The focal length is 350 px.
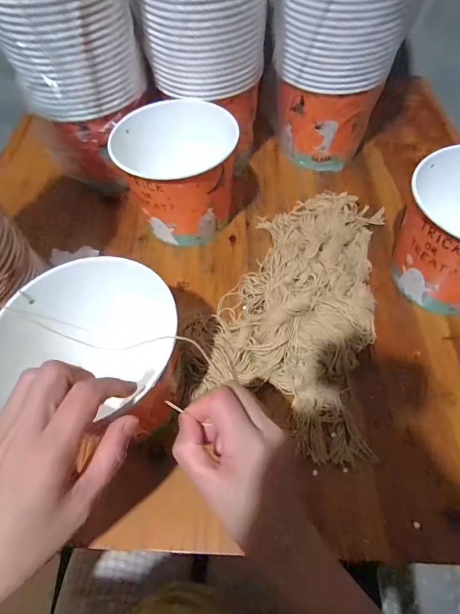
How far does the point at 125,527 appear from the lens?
0.337 m

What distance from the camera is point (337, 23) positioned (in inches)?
16.71

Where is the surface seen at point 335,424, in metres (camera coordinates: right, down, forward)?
(0.109, 0.122, 0.365)

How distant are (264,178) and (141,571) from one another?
603 mm

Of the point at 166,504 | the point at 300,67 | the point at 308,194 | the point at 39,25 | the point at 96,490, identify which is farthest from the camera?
the point at 308,194

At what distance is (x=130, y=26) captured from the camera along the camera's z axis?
0.433m

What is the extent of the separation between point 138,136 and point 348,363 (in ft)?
1.316

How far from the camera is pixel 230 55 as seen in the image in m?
0.463

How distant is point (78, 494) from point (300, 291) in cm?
28.1

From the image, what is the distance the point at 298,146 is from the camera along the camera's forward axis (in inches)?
22.70

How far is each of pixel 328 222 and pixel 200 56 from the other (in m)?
0.274

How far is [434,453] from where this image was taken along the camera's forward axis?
0.361 meters

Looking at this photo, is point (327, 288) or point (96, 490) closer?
point (96, 490)

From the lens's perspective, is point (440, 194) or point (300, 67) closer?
point (440, 194)

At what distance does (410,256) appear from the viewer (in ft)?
1.367

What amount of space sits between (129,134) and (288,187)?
0.256 m

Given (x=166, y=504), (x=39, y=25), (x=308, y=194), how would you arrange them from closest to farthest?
(x=166, y=504) → (x=39, y=25) → (x=308, y=194)

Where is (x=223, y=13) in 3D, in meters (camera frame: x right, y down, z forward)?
(-0.008, -0.352, 0.424)

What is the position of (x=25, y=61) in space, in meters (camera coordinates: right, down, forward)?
(-0.239, -0.288, 0.413)

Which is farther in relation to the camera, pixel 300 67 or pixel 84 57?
pixel 300 67

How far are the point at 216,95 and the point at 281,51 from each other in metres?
0.108

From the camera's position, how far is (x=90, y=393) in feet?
0.722

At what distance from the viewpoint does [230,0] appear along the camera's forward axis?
41.7 cm
